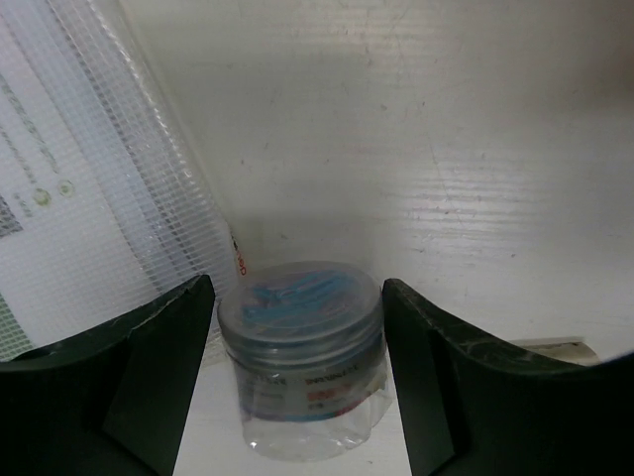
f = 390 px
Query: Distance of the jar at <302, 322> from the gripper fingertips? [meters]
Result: 0.03m
